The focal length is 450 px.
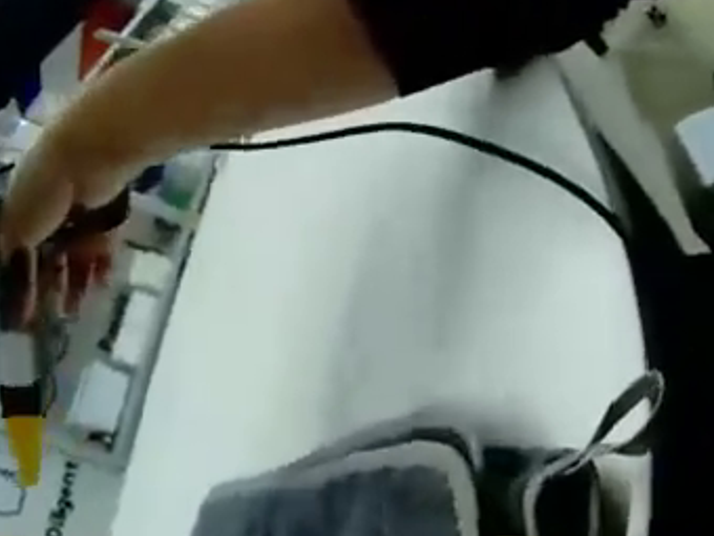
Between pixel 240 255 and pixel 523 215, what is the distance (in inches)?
30.81

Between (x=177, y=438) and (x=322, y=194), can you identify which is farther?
(x=177, y=438)

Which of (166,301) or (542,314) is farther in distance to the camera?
(166,301)

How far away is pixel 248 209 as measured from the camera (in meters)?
1.11

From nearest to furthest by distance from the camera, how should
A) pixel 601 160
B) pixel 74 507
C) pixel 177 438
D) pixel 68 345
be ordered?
pixel 601 160
pixel 177 438
pixel 74 507
pixel 68 345

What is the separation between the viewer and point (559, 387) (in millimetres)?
242

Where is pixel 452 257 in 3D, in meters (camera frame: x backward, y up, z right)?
(-0.380, 0.011, 0.083)

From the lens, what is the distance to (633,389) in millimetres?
201

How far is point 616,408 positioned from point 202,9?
508.5 centimetres

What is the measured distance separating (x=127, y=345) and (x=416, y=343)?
2.44 metres

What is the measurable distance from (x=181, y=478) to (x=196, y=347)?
36.6 cm

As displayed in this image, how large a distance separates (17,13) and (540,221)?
4189 millimetres

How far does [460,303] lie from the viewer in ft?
1.15

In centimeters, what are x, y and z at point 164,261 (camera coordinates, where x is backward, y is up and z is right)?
(-271.1, 6.6, -123.3)

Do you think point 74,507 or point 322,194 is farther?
point 74,507

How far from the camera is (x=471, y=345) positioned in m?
0.32

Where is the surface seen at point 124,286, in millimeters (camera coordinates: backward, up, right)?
(-2825, -95, -1609)

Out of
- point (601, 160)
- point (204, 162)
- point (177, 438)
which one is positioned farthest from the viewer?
point (204, 162)

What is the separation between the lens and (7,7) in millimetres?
2311

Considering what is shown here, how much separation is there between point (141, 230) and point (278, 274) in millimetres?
2744

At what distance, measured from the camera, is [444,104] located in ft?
1.60

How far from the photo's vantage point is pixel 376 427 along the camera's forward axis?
36.9 centimetres

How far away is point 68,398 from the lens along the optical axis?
226.7 centimetres
